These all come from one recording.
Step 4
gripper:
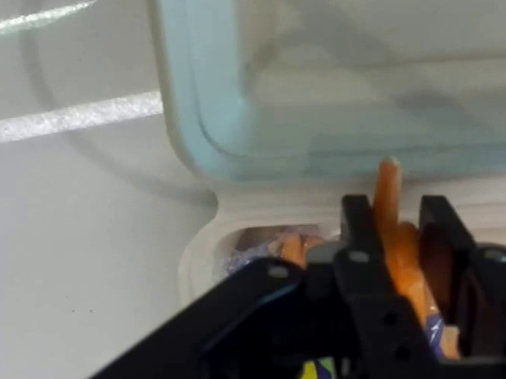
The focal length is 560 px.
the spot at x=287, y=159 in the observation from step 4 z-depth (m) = 0.191
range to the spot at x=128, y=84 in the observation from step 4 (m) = 0.217
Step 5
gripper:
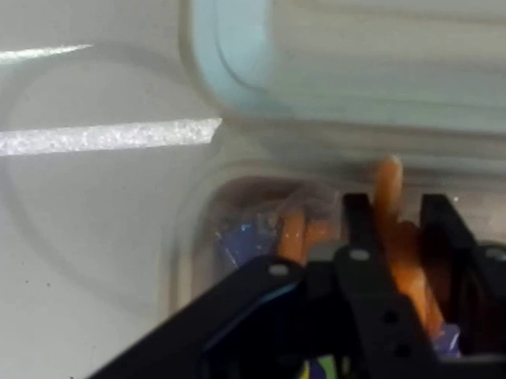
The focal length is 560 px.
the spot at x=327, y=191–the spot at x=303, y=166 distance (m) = 0.025
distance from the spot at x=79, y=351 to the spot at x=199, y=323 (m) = 0.153
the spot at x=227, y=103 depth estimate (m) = 0.158
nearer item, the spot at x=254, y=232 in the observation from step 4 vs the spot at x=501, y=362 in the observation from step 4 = spot at x=501, y=362 in the observation from step 4
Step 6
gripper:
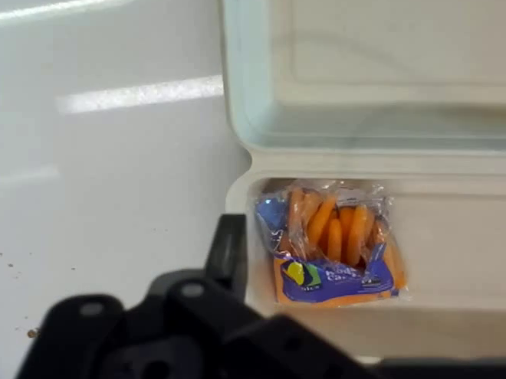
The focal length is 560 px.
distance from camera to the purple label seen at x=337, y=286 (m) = 0.368
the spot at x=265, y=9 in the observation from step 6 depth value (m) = 0.317
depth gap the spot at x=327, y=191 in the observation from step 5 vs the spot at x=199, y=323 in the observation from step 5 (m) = 0.081
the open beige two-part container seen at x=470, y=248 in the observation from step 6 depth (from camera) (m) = 0.374
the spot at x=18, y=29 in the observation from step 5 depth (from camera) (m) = 0.198
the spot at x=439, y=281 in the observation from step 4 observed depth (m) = 0.149
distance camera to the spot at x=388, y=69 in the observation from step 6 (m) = 0.320
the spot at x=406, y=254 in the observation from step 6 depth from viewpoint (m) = 0.384
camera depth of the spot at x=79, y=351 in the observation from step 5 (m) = 0.239
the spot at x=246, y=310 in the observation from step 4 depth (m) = 0.108
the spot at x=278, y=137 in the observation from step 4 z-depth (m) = 0.200
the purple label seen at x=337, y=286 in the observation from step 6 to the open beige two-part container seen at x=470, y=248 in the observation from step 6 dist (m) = 0.095
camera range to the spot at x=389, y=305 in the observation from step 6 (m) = 0.405
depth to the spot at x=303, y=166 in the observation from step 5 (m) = 0.164
